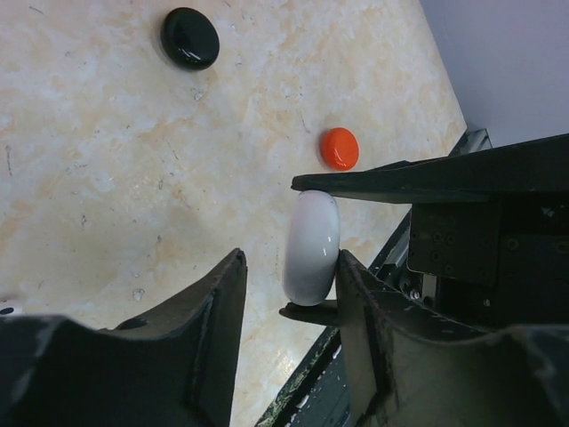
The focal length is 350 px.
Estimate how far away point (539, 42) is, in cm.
53.2
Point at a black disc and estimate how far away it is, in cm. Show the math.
Pixel: (189, 37)
Endpoints: (160, 38), (218, 38)
Size in pixels = 218 - 160 = 58 px
Actual size ≈ 4.8 cm
Distance from the camera = focal length · actual size / size in pixels = 350 · 4.8 / 58 = 29.0 cm
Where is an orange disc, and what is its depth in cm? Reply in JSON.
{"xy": [339, 148], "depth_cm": 37.8}
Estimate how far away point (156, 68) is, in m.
0.278
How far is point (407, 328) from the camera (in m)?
0.069
